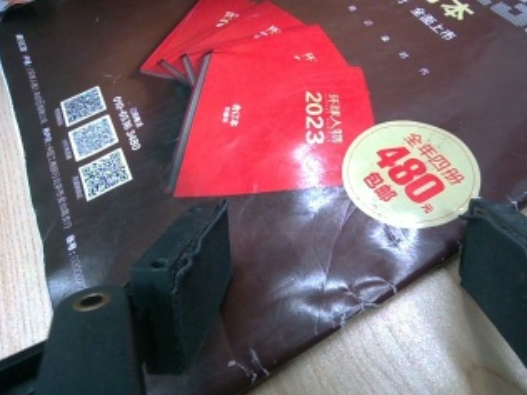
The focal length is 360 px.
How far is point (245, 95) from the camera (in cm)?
13.9
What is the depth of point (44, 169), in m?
0.132
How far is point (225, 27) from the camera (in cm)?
16.2
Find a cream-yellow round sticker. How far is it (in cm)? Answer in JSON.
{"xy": [409, 167], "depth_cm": 11.6}
